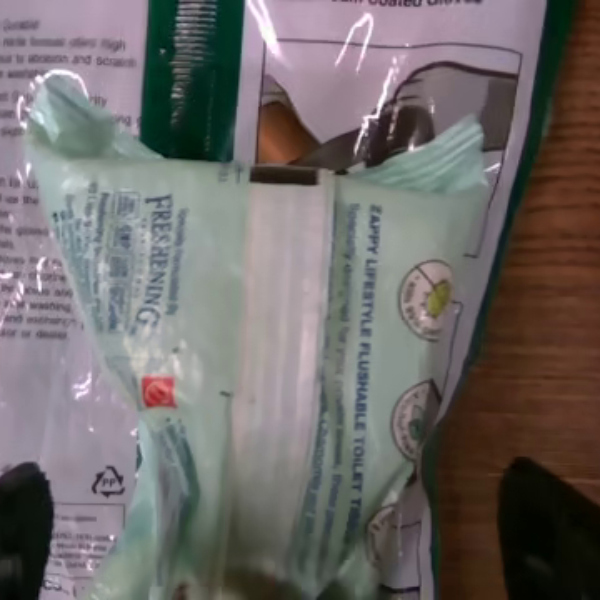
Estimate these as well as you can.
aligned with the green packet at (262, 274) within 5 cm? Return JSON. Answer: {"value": true}
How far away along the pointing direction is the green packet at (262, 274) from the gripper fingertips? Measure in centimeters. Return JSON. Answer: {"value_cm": 0.7}
